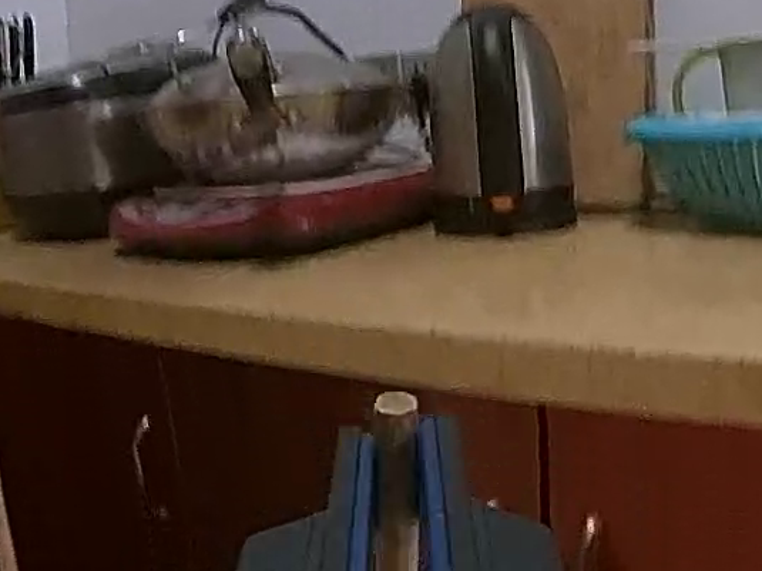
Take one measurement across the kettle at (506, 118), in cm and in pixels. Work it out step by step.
Actual size: about 13.5 cm
Endpoints: (432, 122), (565, 116)
Size in the image = sqrt((565 - 432)^2 + (122 - 116)^2) = 133 px
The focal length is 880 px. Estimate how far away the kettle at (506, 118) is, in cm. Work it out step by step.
Depth = focal length * actual size / size in the image = 880 * 13.5 / 133 = 89.3 cm
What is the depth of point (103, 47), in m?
1.613
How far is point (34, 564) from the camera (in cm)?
98.2
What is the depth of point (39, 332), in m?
0.859
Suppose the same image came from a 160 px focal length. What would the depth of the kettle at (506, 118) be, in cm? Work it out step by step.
Depth = focal length * actual size / size in the image = 160 * 13.5 / 133 = 16.2 cm
